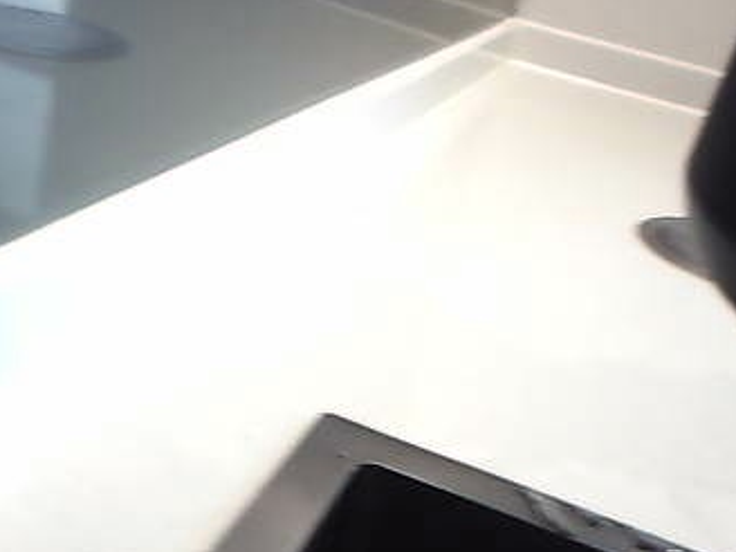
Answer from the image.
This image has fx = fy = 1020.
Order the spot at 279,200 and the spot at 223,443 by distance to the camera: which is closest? Looking at the spot at 279,200 and the spot at 223,443, what sits nearer the lens is the spot at 223,443.
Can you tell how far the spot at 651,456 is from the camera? The spot at 651,456 appears at a camera distance of 45.2 centimeters.
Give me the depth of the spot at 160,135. From where the picture was taken, the spot at 160,135 is about 49.4 centimeters away.
